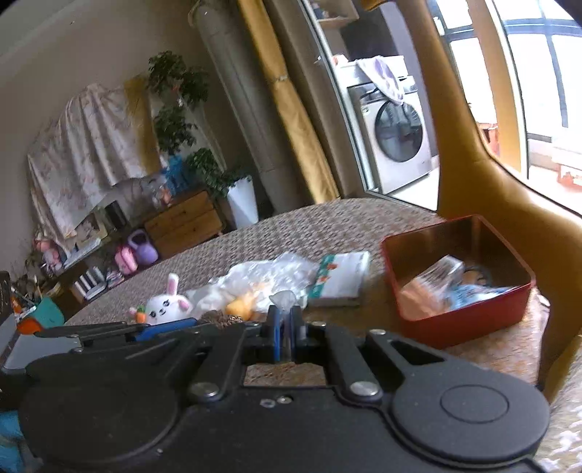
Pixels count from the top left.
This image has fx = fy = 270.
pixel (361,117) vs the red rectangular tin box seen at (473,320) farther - pixel (361,117)
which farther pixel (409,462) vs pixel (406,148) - pixel (406,148)
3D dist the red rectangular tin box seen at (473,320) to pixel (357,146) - 1.6 m
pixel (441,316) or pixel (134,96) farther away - pixel (134,96)
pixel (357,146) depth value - 1.6 m
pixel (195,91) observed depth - 1.6 m
